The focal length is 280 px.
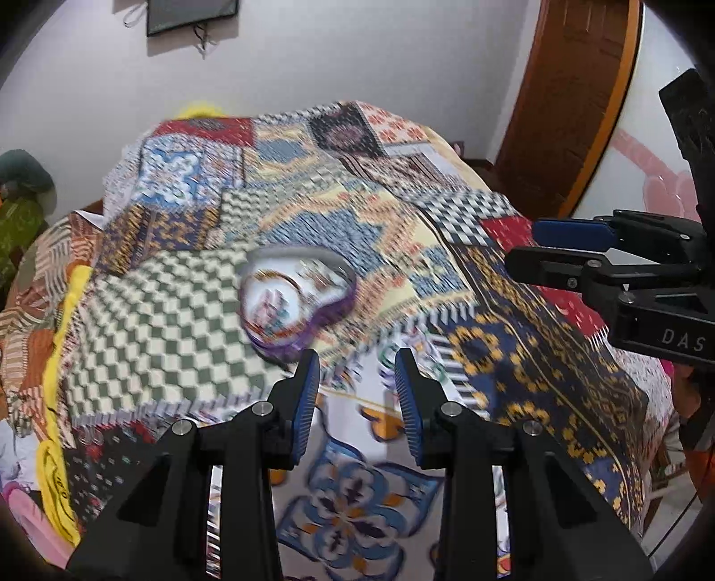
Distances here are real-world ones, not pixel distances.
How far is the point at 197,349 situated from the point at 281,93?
51.36 inches

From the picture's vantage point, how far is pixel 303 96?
1.093 meters

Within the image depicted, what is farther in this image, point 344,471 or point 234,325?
point 234,325

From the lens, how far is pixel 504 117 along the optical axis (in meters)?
1.609

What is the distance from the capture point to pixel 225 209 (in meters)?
0.375

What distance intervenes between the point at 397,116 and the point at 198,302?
2.212 ft

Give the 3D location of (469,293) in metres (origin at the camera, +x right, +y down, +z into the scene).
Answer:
(0.095, 0.005, 0.223)

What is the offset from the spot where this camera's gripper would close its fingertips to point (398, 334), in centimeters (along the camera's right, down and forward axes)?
(2.9, -0.2, 5.8)

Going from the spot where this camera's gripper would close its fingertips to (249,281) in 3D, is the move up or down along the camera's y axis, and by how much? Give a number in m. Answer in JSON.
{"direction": "up", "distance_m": 0.040}

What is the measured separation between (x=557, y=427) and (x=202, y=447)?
197 millimetres

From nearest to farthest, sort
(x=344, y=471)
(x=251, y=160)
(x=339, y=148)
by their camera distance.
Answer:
(x=344, y=471), (x=251, y=160), (x=339, y=148)

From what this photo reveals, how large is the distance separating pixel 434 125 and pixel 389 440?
6.148 feet

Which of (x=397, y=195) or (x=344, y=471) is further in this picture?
(x=397, y=195)

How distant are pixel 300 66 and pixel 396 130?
82.8cm

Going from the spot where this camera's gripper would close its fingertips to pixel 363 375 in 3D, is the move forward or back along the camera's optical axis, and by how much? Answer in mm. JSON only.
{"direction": "forward", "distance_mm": 46}

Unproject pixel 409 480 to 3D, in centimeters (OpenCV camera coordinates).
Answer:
(2.8, 10.6, 12.2)

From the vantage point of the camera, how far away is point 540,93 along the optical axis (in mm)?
1218

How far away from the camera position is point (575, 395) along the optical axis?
0.465 feet

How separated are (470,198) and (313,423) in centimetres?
34.4

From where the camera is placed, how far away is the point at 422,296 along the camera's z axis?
0.210m

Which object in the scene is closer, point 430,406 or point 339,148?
point 430,406

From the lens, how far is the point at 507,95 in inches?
58.18

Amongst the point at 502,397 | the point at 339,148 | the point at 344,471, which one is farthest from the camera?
the point at 339,148

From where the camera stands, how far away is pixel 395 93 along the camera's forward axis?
4.129 feet

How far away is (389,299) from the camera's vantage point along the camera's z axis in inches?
8.57

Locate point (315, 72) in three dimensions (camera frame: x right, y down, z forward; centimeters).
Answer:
(-20.7, -103.6, 100.9)

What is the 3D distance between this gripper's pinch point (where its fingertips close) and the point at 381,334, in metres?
0.066
